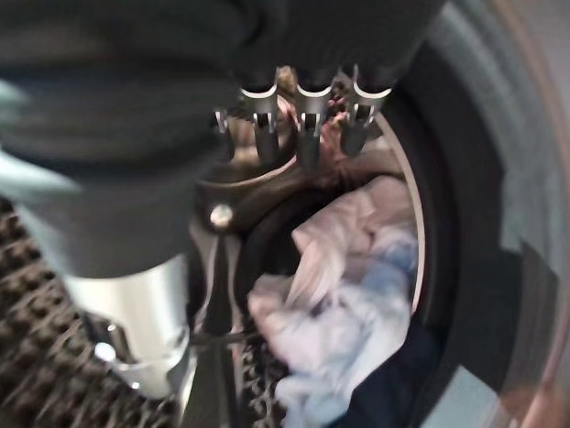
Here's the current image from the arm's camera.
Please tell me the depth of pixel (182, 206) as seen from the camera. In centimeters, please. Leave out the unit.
6.2
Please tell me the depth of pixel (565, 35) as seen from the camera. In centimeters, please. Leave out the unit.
13.2
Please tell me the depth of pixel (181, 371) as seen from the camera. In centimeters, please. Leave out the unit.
8.3
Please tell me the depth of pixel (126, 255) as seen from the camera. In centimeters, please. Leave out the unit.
6.1
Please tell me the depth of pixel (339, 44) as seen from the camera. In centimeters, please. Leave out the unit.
6.7
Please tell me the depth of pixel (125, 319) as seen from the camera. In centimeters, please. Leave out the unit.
7.0
